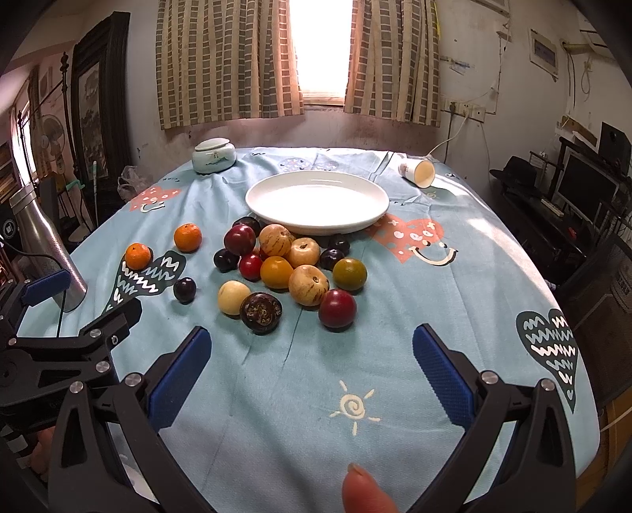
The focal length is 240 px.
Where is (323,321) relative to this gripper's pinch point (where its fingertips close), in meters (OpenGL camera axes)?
(0.010, -0.028, -0.108)

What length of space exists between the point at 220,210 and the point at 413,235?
1.184 feet

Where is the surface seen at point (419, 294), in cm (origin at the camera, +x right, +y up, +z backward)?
(13.1, -4.5, -27.7)

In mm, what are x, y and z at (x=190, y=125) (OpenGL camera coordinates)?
(-739, 799, -1175)

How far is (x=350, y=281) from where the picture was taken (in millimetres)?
273

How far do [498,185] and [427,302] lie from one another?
1.377m

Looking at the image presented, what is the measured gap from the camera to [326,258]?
311 millimetres

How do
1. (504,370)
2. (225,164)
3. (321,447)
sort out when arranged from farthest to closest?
(225,164), (504,370), (321,447)

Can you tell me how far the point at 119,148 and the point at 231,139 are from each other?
2.816 ft

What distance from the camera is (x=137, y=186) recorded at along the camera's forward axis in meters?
1.014

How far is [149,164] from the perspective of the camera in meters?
1.336

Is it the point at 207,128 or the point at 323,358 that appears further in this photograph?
the point at 207,128

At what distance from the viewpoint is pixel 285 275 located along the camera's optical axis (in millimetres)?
278

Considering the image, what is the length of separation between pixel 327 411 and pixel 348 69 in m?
1.190

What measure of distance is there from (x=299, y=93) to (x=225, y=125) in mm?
464

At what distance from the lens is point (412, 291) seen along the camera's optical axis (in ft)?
0.927

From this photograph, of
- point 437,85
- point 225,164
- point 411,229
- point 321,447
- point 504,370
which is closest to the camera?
point 321,447

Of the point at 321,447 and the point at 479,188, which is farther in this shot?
the point at 479,188

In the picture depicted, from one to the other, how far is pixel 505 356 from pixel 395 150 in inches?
47.18

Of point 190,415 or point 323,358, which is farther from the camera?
point 323,358

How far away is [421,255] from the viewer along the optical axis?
1.102 feet

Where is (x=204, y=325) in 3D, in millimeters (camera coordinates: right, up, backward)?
(-120, -75, -241)

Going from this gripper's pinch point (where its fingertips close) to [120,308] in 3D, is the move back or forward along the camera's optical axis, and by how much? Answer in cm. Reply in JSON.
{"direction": "back", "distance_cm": 2.1}

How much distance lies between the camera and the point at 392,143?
3.708 feet

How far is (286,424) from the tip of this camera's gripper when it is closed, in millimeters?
107

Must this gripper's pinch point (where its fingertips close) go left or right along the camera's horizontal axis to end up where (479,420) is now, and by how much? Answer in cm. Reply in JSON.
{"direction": "right", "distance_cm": 4.5}

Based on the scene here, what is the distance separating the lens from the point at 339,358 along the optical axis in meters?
0.217
